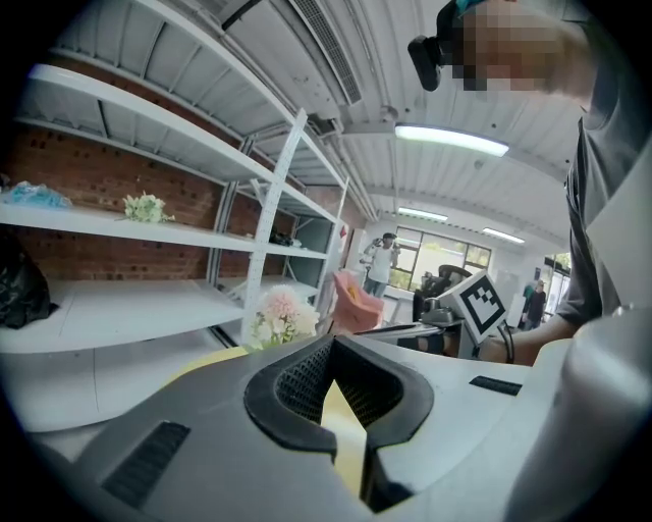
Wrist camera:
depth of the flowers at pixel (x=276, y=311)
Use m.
0.23 metres or so.
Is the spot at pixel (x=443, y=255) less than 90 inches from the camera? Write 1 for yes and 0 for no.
0
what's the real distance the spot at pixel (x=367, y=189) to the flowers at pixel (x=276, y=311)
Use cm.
Estimated: 395 centimetres.
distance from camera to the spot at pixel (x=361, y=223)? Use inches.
That's 200 inches.
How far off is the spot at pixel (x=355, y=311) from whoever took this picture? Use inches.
65 inches or so.
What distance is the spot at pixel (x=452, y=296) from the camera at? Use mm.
Around 141 millimetres.
